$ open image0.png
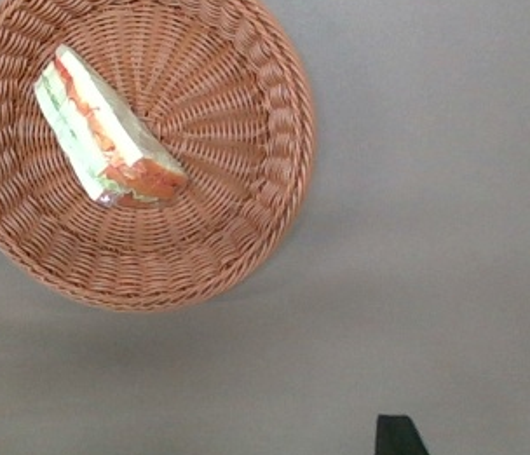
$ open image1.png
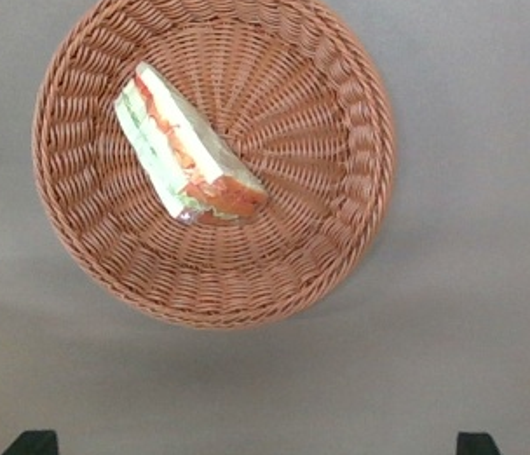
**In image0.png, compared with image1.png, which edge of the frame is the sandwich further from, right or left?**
right

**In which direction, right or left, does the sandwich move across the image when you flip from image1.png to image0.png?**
left

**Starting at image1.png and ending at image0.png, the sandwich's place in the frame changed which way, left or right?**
left

